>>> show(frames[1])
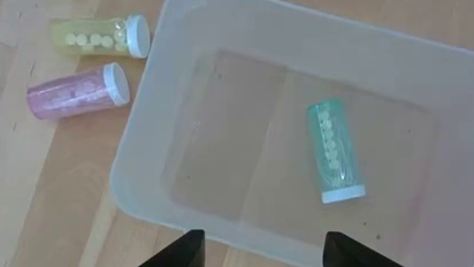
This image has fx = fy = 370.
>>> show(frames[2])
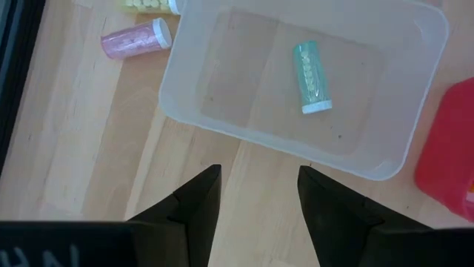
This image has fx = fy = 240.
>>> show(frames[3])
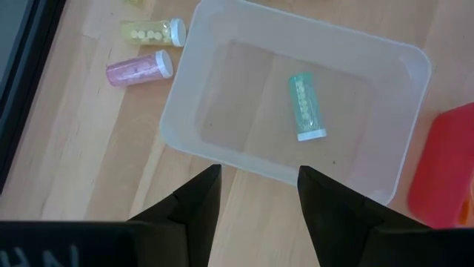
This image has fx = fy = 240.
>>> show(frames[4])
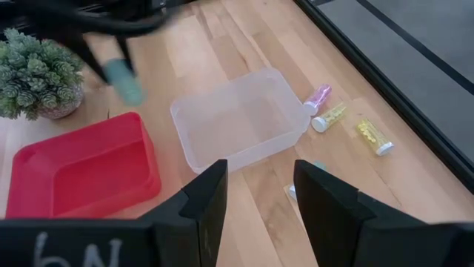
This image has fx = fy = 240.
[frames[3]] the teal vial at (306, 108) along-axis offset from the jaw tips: 12.4 centimeters.
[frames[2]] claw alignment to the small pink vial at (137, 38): 10.8 centimeters left and 6.5 centimeters up.
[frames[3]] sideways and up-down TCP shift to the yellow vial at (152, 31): 10.0 centimeters left and 7.2 centimeters up.
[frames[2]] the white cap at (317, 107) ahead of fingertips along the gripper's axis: 10.8 centimeters.
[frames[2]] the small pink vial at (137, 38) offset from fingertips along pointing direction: 14.9 centimeters.
